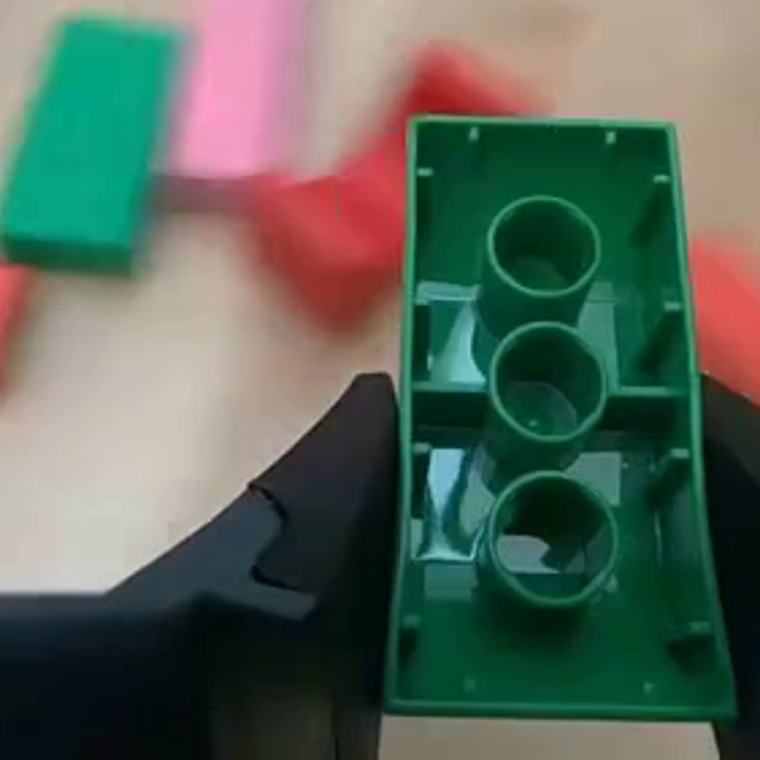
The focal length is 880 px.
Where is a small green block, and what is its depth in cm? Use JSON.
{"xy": [77, 217], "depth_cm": 17.5}
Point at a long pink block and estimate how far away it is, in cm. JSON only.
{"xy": [239, 114], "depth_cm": 19.3}
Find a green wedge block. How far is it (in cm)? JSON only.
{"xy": [555, 607], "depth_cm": 7.8}
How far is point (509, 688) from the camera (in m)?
0.080
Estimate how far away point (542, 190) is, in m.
0.107
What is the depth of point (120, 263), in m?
0.181
